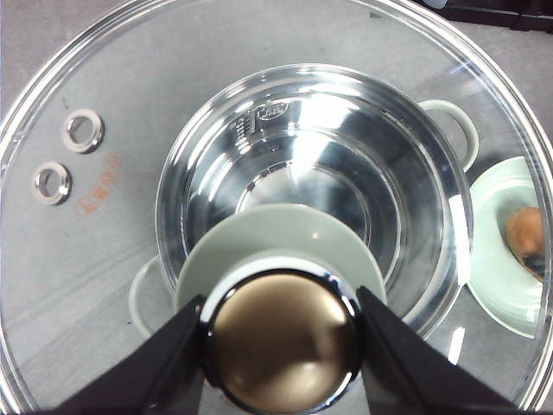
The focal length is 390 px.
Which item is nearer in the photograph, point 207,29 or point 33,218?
point 33,218

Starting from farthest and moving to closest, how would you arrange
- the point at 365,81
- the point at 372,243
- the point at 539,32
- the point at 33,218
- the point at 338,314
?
the point at 539,32 → the point at 33,218 → the point at 372,243 → the point at 365,81 → the point at 338,314

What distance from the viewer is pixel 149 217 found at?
0.430 metres

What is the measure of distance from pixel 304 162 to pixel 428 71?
0.216 meters

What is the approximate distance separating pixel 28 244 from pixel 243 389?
0.417 metres

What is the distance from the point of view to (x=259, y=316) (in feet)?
0.317

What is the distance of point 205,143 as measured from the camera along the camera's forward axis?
31.0 centimetres

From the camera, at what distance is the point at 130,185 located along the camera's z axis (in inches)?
17.13

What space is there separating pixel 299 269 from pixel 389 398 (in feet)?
0.125

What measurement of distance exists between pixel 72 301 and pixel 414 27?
410 mm

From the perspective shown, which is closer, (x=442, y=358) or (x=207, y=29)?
(x=442, y=358)

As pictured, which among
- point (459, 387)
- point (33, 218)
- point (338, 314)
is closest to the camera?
point (459, 387)

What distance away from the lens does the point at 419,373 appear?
71mm

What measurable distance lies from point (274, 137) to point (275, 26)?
189 mm

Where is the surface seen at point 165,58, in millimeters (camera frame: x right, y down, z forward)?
(-144, -176, 466)

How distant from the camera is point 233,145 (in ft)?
1.146

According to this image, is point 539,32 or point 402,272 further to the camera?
point 539,32

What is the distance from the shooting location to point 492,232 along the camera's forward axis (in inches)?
17.81

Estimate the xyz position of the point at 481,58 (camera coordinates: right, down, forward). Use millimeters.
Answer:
(73, -56, 149)

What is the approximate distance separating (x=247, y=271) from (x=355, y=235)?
4.5 cm

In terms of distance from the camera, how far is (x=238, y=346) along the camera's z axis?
93mm

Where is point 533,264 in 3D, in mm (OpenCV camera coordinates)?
(268, 63, 431)

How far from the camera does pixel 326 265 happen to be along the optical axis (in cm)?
10.3
